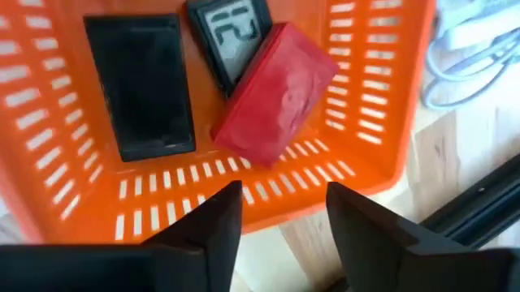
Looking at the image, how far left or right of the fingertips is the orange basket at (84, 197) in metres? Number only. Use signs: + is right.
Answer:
-0.083
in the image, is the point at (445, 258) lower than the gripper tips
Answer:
yes
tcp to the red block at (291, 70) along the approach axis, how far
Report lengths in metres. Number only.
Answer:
0.029
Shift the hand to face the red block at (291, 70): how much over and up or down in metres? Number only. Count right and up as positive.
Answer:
[+0.003, +0.046]
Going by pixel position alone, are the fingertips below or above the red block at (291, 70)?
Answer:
below
